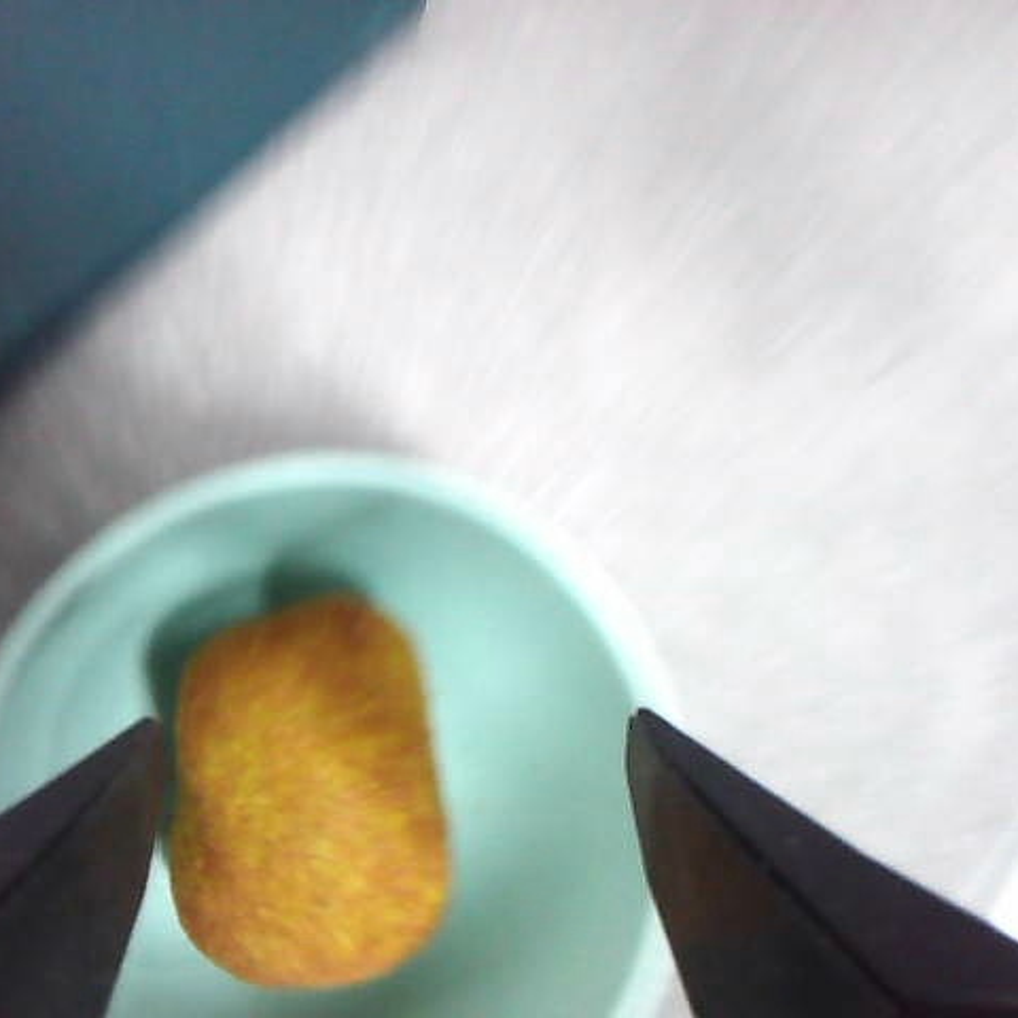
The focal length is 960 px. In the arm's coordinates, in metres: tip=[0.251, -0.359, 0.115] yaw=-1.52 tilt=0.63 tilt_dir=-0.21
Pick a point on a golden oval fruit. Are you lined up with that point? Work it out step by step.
Golden oval fruit: at (310, 785)
Where the gripper would land if it went straight down: (357, 745)
Offset right in the image ≈ -0.008 m
Offset up in the image ≈ -0.007 m
Image right, in the arm's axes = (cos(yaw), sin(yaw)) = (cos(-1.52), sin(-1.52)) = (0.051, -0.999)
Image up, in the arm's axes = (-sin(yaw), cos(yaw)) = (0.999, 0.051)
Move = offset right × image right + offset up × image up = -0.008 × (0.051, -0.999) + (-0.007) × (0.999, 0.051) = (-0.007, 0.008) m
New position = tip + move = (0.251, -0.359) + (-0.007, 0.008) = (0.244, -0.351) m
Length of the move = √((-0.007)² + 0.008²) = 0.011 m
Lined up (within 0.02 m)? 0.011 < 0.02, so yes
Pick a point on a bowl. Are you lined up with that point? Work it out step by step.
Bowl: at (546, 637)
Where the gripper would land if it went straight down: (357, 745)
Offset right in the image ≈ 0.038 m
Offset up in the image ≈ 0.021 m
Image right, in the arm's axes = (cos(yaw), sin(yaw)) = (cos(-1.52), sin(-1.52)) = (0.051, -0.999)
Image up, in the arm's axes = (-sin(yaw), cos(yaw)) = (0.999, 0.051)
Move = offset right × image right + offset up × image up = 0.038 × (0.051, -0.999) + 0.021 × (0.999, 0.051) = (0.023, -0.037) m
New position = tip + move = (0.251, -0.359) + (0.023, -0.037) = (0.274, -0.396) m
Length of the move = √(0.023² + (-0.037)²) = 0.044 m
Lined up (within 0.02 m)? 0.044 ≥ 0.02, so no
